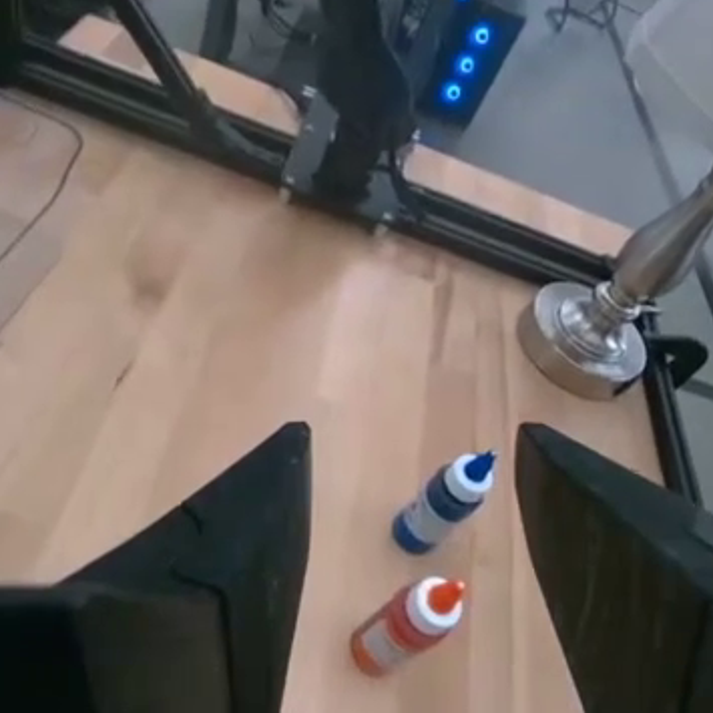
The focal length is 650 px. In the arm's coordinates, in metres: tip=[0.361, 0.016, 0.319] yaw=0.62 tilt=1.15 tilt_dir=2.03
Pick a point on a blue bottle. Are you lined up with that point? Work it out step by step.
Blue bottle: at (446, 501)
Going straight down, the gripper lands: below the picture
Error right in the picture ≈ 0.147 m
Error up in the picture ≈ 0.158 m
Picture right, in the arm's axes = (cos(yaw), sin(yaw)) = (cos(0.62), sin(0.62)) = (0.814, 0.581)
Picture up, in the arm's axes = (-sin(yaw), cos(yaw)) = (-0.581, 0.814)
Move = error right * picture right + error up * picture up = 0.147 * (0.814, 0.581) + 0.158 * (-0.581, 0.814) = (0.028, 0.214) m
Goal = tip + move = (0.361, 0.016) + (0.028, 0.214) = (0.389, 0.230) m
Distance to move = sqrt(0.028^2 + 0.214^2) = 0.216 m
Lined up (within 0.02 m)? 0.216 >= 0.02, so no
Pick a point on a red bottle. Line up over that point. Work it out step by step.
Red bottle: at (410, 621)
Going straight down, the gripper lands: below the picture
Error right in the picture ≈ 0.114 m
Error up in the picture ≈ 0.075 m
Picture right, in the arm's axes = (cos(yaw), sin(yaw)) = (cos(0.62), sin(0.62)) = (0.814, 0.581)
Picture up, in the arm's axes = (-sin(yaw), cos(yaw)) = (-0.581, 0.814)
Move = error right * picture right + error up * picture up = 0.114 * (0.814, 0.581) + 0.075 * (-0.581, 0.814) = (0.049, 0.127) m
Goal = tip + move = (0.361, 0.016) + (0.049, 0.127) = (0.410, 0.143) m
Distance to move = sqrt(0.049^2 + 0.127^2) = 0.136 m
Lined up before moving (within 0.02 m)? 0.136 >= 0.02, so no
